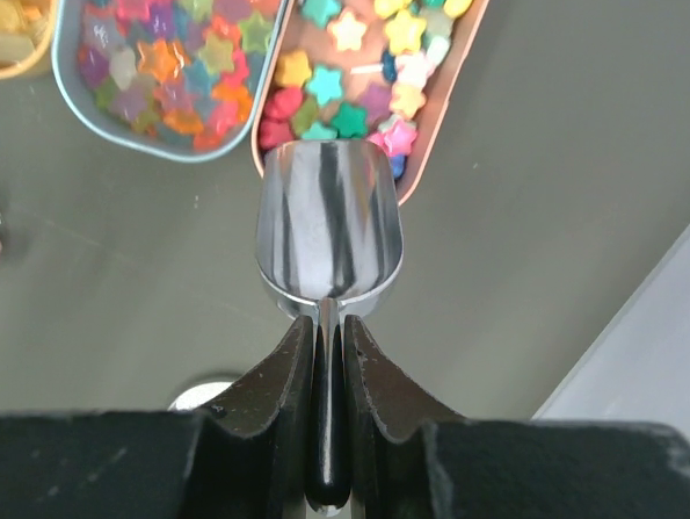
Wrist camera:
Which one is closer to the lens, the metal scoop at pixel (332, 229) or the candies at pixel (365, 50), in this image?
the metal scoop

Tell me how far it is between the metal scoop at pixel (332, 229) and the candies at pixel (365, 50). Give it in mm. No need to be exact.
159 millimeters

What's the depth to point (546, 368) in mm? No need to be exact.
398 millimeters

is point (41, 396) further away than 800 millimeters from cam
no

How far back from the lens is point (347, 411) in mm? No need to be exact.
105 millimeters

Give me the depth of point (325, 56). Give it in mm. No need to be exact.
264 millimeters

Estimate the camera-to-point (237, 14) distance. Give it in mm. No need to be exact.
249 millimeters

